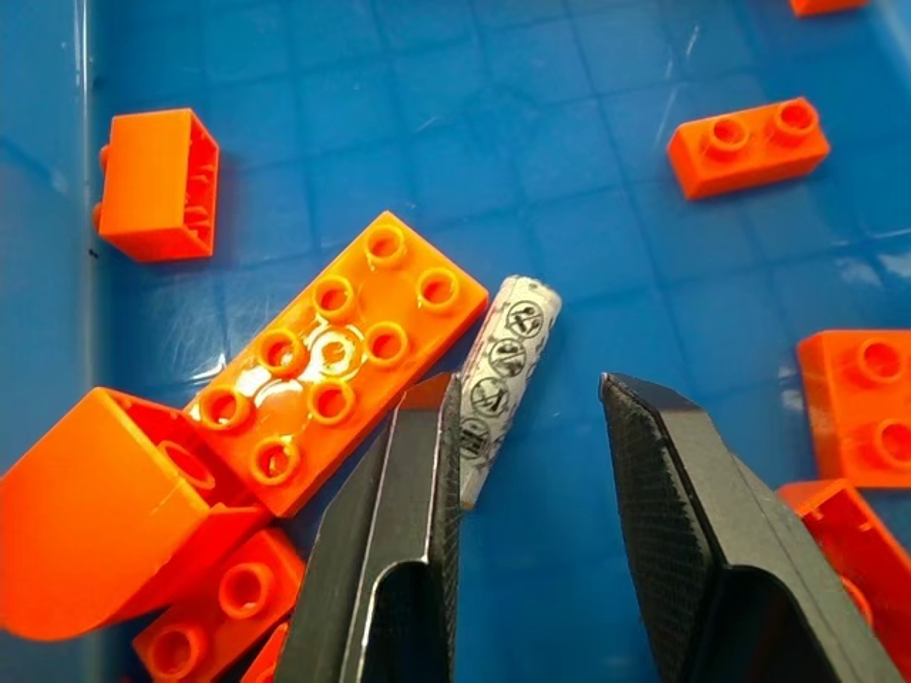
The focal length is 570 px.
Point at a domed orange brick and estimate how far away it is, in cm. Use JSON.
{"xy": [86, 512], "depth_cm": 8.8}
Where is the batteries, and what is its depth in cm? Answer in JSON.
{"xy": [501, 374], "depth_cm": 11.8}
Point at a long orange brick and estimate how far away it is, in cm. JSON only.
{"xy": [342, 363], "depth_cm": 11.9}
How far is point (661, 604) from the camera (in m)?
0.075
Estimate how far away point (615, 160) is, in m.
0.147
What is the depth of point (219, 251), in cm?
14.2
